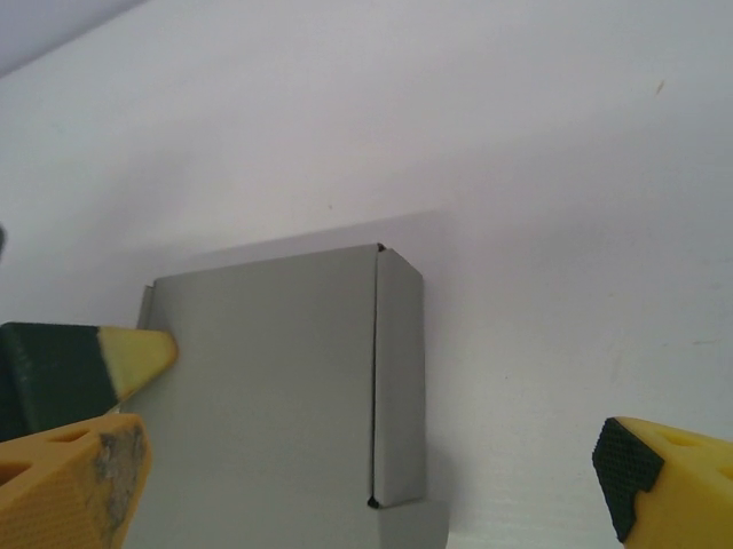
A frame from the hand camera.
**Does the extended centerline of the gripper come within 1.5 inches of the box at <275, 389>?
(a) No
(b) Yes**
(a)

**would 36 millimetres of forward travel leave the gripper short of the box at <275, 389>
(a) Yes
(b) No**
(a)

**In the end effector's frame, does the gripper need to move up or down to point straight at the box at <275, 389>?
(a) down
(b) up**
(a)

